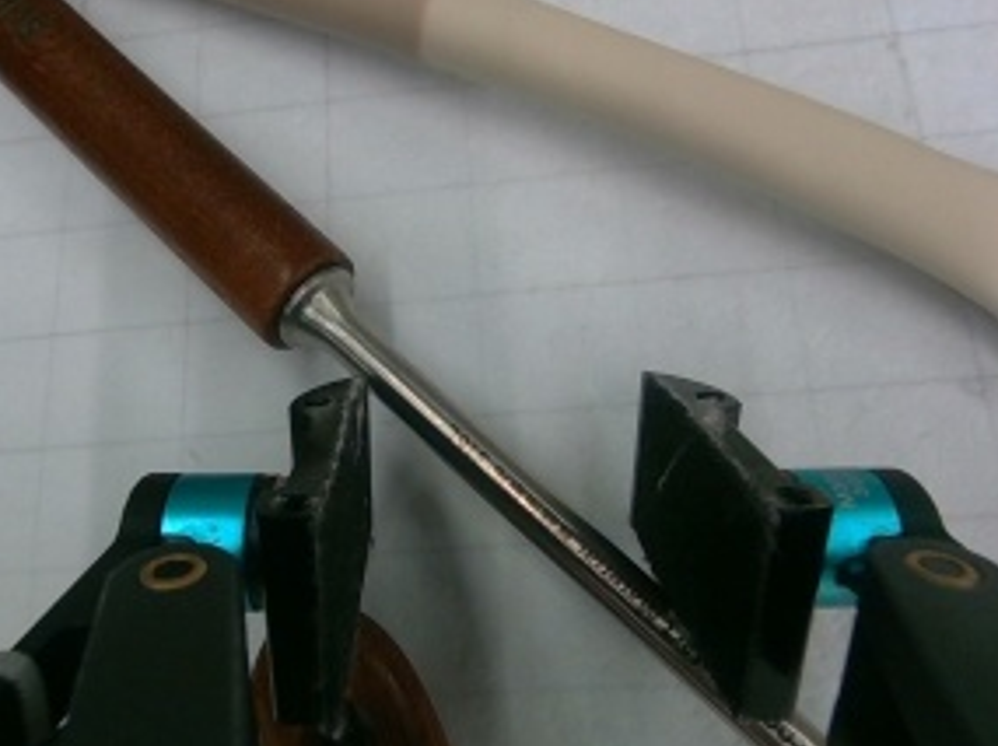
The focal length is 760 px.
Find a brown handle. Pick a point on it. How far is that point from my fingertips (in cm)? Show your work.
Where the fingertips would meet: at (488, 455), depth: about 11.2 cm
Brown handle: at (211, 211), depth: about 10.8 cm
Forward = object depth - fingertip depth = 10.8 - 11.2 = -0.4 cm
Right of the fingertips: about -4.0 cm
Down from the fingertips: about -3.5 cm
Total distance = sqrt(forward^2 + right^2 + down^2) = sqrt((-0.4)^2 + (-4.0)^2 + (-3.5)^2) = 5.3 cm
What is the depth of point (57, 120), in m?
0.12
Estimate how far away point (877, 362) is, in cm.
11.0
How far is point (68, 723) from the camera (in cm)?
5.2
